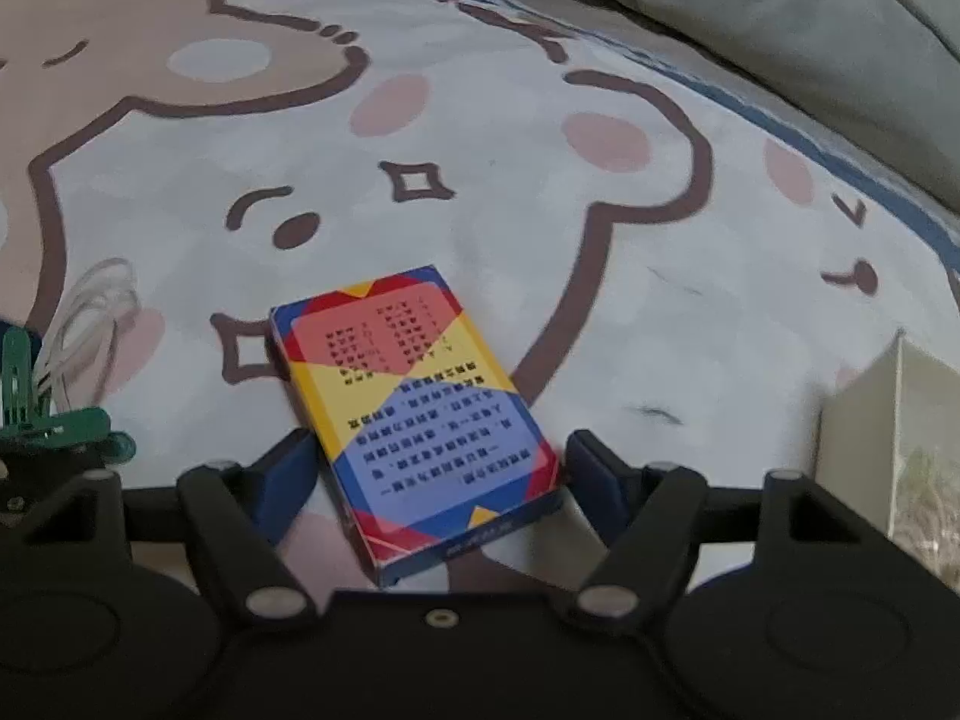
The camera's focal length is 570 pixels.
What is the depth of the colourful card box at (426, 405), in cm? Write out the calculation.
Physical size ≈ 5.2 cm
Edges: (323, 451), (504, 371)
Apparent size = √((504 − 323)² + (451 − 371)²) = 198 px
Depth = focal length × physical size ÷ apparent size = 570 × 5.2 ÷ 198 = 15.0 cm
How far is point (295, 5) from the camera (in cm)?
32.2
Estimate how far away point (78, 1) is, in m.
0.300
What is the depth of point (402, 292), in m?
0.165
